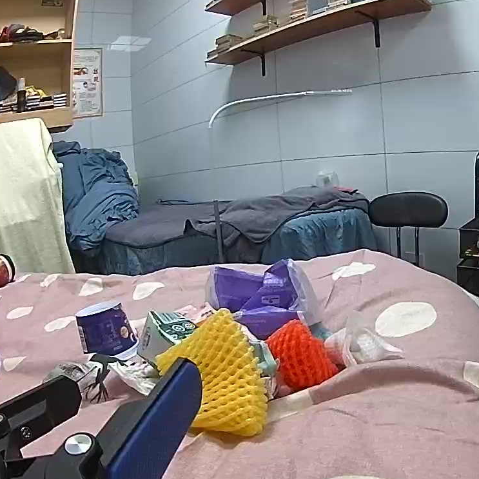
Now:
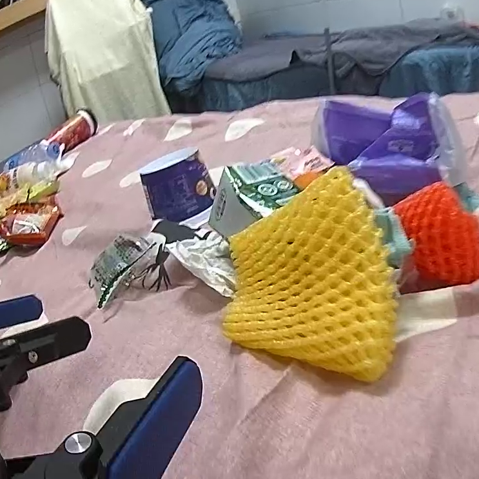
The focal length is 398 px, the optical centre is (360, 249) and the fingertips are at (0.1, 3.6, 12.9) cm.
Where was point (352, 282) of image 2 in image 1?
[235, 376]
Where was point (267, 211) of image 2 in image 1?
[179, 341]
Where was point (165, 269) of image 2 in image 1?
[104, 386]
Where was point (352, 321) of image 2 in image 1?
[236, 397]
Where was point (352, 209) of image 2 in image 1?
[232, 333]
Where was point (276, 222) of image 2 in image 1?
[185, 345]
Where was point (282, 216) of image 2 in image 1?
[189, 341]
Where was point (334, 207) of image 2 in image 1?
[221, 333]
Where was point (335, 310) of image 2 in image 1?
[226, 392]
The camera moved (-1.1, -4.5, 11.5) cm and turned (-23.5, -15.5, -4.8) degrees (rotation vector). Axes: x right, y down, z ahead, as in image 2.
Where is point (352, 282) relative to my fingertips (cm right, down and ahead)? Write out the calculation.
Match in image 1: (235, 376)
Lens distortion: too large to triangulate
Depth ≈ 17.3 cm
Right of the camera = (x − centre x) × depth / focal length = (352 − 360) × 17.3 / 398 = -0.3 cm
Down from the camera = (y − centre y) × depth / focal length = (282 − 249) × 17.3 / 398 = 1.4 cm
From the fingertips = (right, down, depth) − fingertips = (-0.3, 1.4, 17.3) − (0.1, 3.6, 12.9) = (-0.4, -2.2, 4.4) cm
Is that point where the fingertips would close? no
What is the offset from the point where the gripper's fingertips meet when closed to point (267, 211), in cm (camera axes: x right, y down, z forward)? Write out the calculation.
Match in image 1: (179, 341)
Lens distortion: too large to triangulate
Depth ≈ 22.5 cm
Right of the camera ≈ -5.4 cm
Down from the camera ≈ -2.2 cm
From the fingertips = (right, down, depth) − fingertips = (-5.4, -2.2, 22.5) − (0.1, 3.6, 12.9) = (-5.5, -5.8, 9.6) cm
Is that point where the fingertips would close? no
